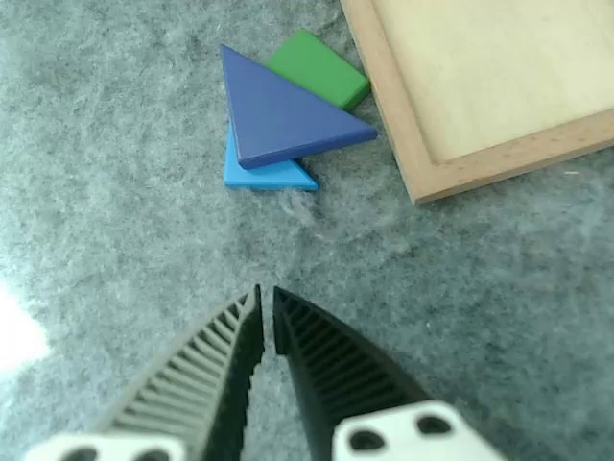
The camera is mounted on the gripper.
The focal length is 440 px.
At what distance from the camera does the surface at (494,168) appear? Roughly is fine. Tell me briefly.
That's 6 inches.
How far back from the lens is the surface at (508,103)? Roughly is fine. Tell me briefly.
6 inches from the camera.
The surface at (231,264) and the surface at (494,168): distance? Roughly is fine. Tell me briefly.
Around 4 inches, point to point.
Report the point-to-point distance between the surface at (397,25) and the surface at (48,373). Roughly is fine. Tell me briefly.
I'd say 7 inches.
